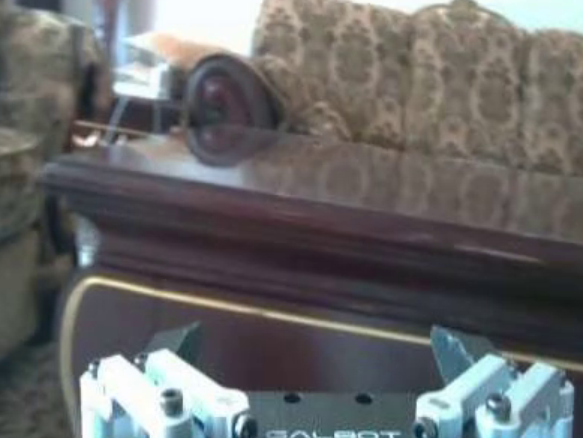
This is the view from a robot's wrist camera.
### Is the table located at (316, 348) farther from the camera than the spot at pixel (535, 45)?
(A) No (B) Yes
A

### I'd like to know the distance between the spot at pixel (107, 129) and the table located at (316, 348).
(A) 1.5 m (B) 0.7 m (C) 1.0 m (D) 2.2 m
A

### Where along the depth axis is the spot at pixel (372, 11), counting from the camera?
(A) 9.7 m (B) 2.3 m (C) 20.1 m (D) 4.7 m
B

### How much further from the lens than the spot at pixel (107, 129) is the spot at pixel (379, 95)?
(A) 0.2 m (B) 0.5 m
B

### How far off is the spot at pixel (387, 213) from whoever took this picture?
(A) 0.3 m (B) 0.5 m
B

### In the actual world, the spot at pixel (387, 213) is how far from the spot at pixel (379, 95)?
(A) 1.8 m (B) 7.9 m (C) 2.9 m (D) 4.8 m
A

